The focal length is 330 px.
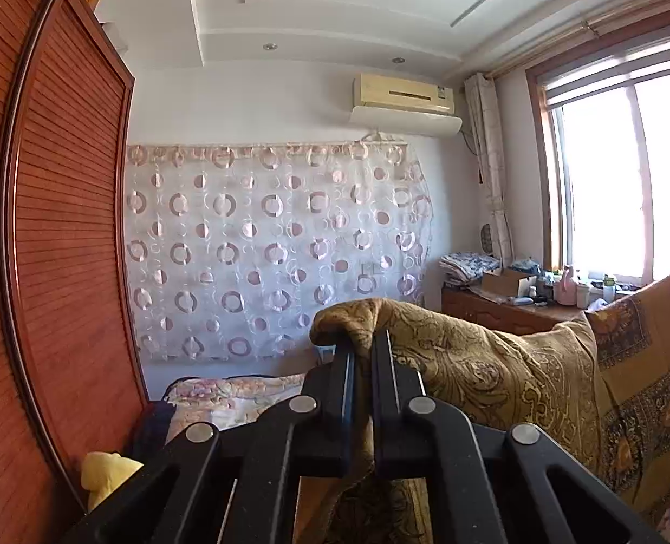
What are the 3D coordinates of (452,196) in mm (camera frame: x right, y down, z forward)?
(894, -579, 2398)

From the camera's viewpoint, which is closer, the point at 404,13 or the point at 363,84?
the point at 404,13

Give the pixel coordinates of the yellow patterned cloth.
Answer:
(561, 382)

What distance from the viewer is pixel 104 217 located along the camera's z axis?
913 mm

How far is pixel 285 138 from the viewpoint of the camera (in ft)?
6.755

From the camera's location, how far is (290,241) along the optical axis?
2.119m

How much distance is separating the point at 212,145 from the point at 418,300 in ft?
5.816

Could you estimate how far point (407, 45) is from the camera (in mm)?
1886

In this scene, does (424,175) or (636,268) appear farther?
(424,175)

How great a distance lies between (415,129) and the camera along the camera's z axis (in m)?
2.188

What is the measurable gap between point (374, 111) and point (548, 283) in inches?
61.12

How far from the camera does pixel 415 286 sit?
2322 millimetres

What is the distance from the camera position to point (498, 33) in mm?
1602

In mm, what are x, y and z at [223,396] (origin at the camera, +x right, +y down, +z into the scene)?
(-476, 524, 1287)

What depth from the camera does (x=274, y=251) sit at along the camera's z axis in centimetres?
209.9

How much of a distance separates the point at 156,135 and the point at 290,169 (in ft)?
3.089

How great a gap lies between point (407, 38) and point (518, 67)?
2.756ft

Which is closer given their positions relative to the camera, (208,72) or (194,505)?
(194,505)
